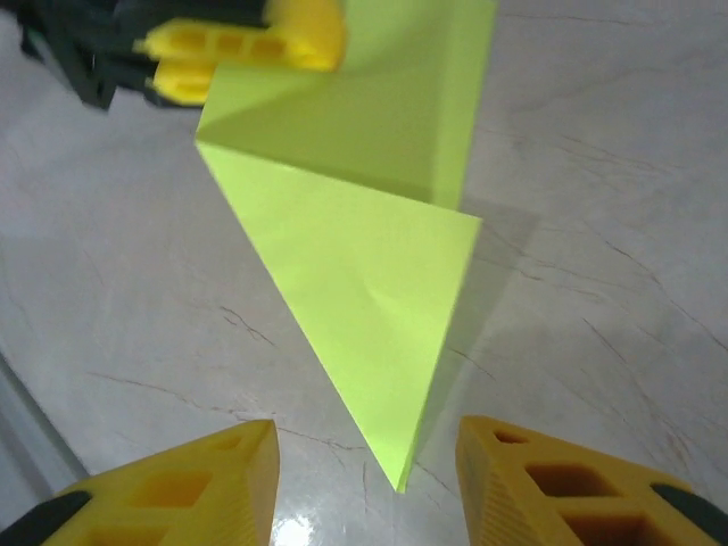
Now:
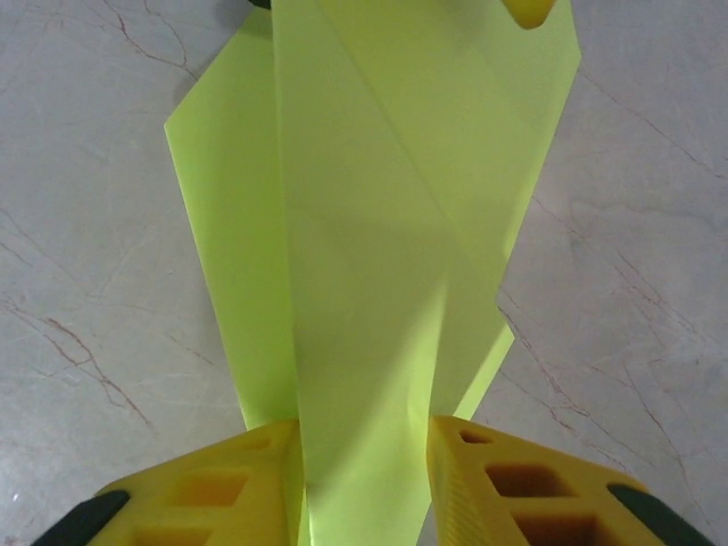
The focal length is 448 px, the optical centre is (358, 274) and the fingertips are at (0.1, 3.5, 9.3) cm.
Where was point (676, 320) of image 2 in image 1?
[629, 165]
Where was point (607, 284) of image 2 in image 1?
[556, 163]
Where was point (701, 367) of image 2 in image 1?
[664, 195]
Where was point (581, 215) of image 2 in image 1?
[520, 121]
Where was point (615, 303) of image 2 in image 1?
[566, 174]
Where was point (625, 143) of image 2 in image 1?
[550, 46]
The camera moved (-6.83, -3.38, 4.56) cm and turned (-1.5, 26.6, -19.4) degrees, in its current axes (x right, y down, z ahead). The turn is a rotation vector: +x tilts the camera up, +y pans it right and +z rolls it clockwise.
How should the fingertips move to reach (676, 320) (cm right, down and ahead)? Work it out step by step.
In image 1: (629, 165)
Lens distortion: small
Corrected for the turn = (629, 165) rotated by (1.5, -26.6, 19.4) degrees = (416, 220)
Disparity in x = 416 - 676 = -260 px
Pixels from centre = 416 - 358 = 58 px
Depth = (focal length × move right - pixels from centre × move ahead) / disparity = (448 × (-6.83) - 58 × 4.56) / (-260) = (-3059.84 - 264.48) / (-260) = -3324.32 / (-260) = 12.8 cm
Right of the camera = (x - centre x) × depth / focal length = (676 - 358) × 12.8 / 448 = 9.1 cm
Down from the camera = (y - centre y) × depth / focal length = (320 - 274) × 12.8 / 448 = 1.3 cm
Offset = (right, down, depth) - fingertips = (9.1, 1.3, 12.8) - (0.1, 3.5, 9.3) = (9.0, -2.2, 3.5) cm
Would the fingertips close on that exact spot? no
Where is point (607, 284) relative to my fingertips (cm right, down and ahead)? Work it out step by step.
In image 1: (556, 163)
Lens distortion: small
Corrected for the turn = (556, 163) rotated by (1.5, -26.6, 19.4) degrees = (365, 194)
Disparity in x = 365 - 607 = -242 px
Pixels from centre = 365 - 358 = 7 px
Depth = (focal length × move right - pixels from centre × move ahead) / disparity = (448 × (-6.83) - 7 × 4.56) / (-242) = (-3059.84 - 31.92) / (-242) = -3091.76 / (-242) = 12.8 cm
Right of the camera = (x - centre x) × depth / focal length = (607 - 358) × 12.8 / 448 = 7.1 cm
Down from the camera = (y - centre y) × depth / focal length = (284 - 274) × 12.8 / 448 = 0.3 cm
Offset = (right, down, depth) - fingertips = (7.1, 0.3, 12.8) - (0.1, 3.5, 9.3) = (7.0, -3.2, 3.5) cm
Would the fingertips close on that exact spot? no
